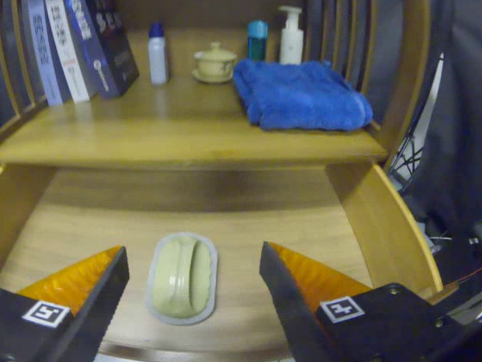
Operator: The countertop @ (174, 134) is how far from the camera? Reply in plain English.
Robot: 29.7 centimetres or so.
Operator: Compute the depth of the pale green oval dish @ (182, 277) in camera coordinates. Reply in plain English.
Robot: About 22.5 centimetres from the camera.
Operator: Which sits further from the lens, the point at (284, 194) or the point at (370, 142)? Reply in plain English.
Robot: The point at (284, 194) lies farther out.
